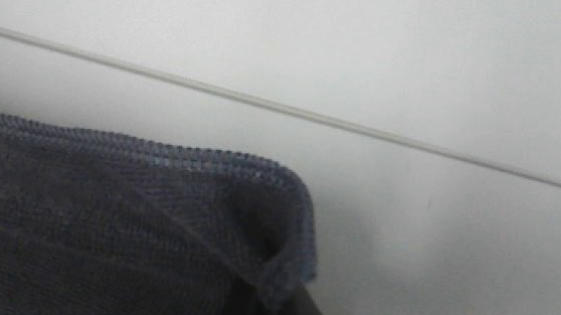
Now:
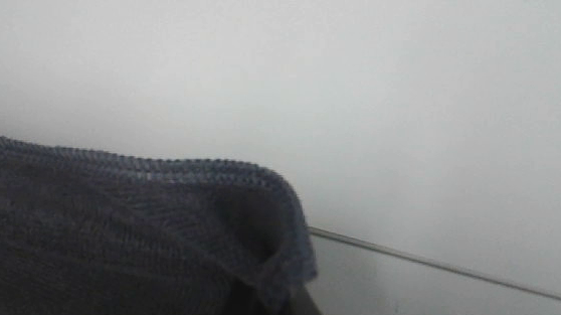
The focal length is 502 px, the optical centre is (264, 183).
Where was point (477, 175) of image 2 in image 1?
[526, 63]
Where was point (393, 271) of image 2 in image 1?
[428, 165]
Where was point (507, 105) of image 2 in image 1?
out of view
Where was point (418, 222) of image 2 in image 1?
[458, 115]
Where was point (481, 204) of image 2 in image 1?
[528, 95]
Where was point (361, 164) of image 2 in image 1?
[398, 52]
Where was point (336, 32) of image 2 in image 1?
out of view
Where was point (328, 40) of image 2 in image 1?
out of view
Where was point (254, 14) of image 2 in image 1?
out of view
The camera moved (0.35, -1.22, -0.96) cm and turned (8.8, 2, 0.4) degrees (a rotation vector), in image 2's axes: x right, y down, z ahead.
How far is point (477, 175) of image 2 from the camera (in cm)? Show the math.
Match in image 1: (526, 63)
Lens distortion: small
Corrected for the turn = (526, 63) rotated by (-8.8, -2, -0.4) degrees = (498, 142)
Shift in y = 142 - 175 = -33 px
Pixels from centre = 142 - 183 = -41 px
Depth = (focal length * move down - pixels from centre * move ahead) / shift = (502 * (-1.22) - (-41) * (-0.96)) / (-33) = (-612.44 - 39.36) / (-33) = -651.8 / (-33) = 19.8 cm
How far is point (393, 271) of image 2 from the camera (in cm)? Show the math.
Match in image 1: (428, 165)
Lens distortion: small
Corrected for the turn = (428, 165) rotated by (-8.8, -2, -0.4) degrees = (410, 241)
Shift in y = 241 - 271 = -30 px
Pixels from centre = 241 - 183 = 58 px
Depth = (focal length * move down - pixels from centre * move ahead) / shift = (502 * (-1.22) - 58 * (-0.96)) / (-30) = (-612.44 - (-55.68)) / (-30) = -556.76 / (-30) = 18.6 cm
